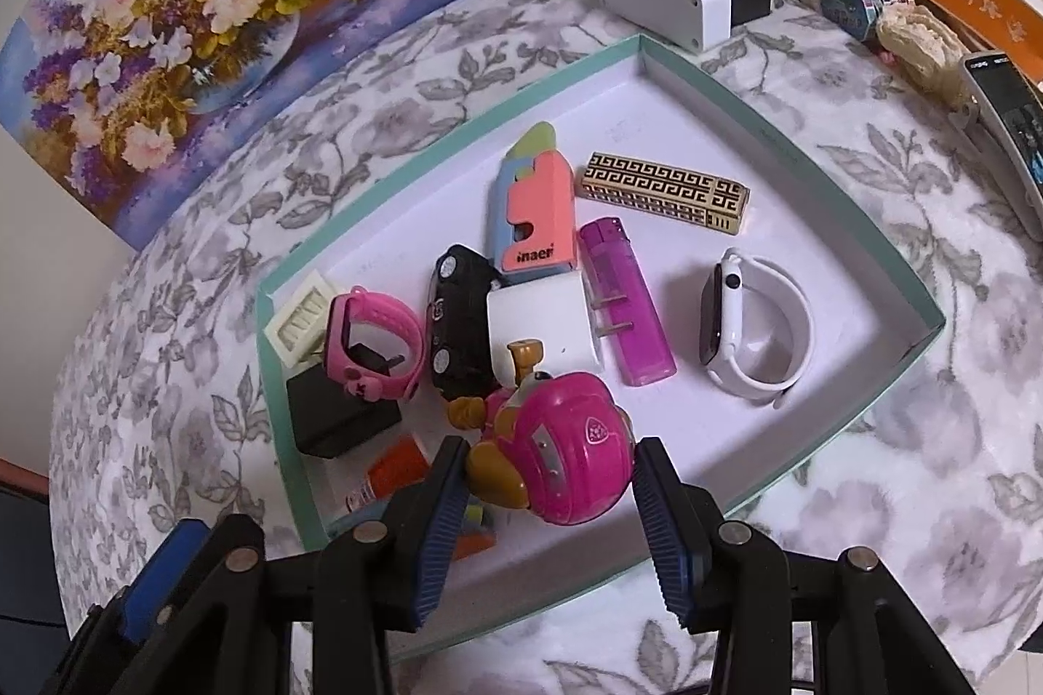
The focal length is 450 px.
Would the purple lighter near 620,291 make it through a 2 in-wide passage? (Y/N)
Y

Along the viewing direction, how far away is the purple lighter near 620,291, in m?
~0.190 m

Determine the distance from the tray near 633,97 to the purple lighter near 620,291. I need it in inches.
~5.4 in

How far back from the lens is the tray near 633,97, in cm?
~24.2 cm

